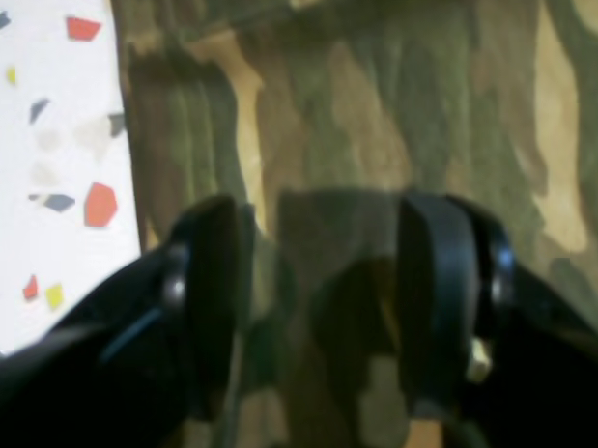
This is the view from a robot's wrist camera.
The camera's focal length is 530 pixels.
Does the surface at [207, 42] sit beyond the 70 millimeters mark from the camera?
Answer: yes
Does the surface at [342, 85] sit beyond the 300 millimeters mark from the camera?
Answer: no
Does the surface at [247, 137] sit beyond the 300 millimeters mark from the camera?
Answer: no
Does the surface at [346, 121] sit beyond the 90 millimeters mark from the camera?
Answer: yes
